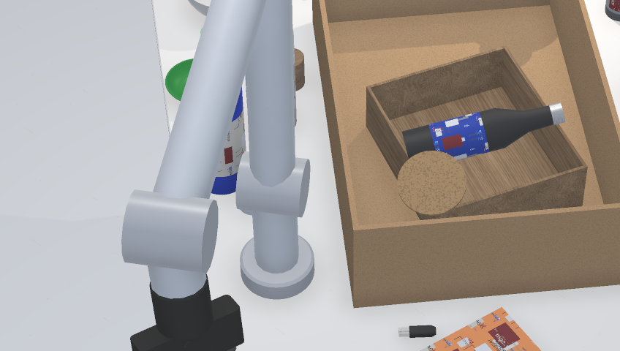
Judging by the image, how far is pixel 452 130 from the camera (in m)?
2.649

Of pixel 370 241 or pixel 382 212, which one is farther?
pixel 382 212

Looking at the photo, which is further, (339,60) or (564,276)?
(339,60)

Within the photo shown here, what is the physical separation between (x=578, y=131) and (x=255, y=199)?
0.606 m

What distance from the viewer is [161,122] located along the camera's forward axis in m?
4.027

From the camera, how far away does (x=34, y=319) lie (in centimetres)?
366.8

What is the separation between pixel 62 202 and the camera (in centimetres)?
387.6

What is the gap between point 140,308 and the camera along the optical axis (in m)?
3.682

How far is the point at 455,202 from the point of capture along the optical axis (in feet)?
8.567

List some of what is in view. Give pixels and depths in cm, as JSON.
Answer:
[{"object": "bottle", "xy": [480, 131], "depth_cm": 264.4}]

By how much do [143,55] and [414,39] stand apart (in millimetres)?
1289

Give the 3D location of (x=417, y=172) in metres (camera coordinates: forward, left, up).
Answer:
(2.635, -0.154, 0.005)

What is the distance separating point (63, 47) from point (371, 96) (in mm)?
1546

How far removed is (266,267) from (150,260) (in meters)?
0.645

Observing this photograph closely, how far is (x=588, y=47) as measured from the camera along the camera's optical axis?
2767 mm

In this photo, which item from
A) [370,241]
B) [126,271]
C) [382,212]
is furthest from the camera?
[126,271]

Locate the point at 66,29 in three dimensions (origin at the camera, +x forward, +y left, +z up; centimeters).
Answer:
(423.2, 55.8, 33.4)

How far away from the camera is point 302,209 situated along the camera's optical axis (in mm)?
2538
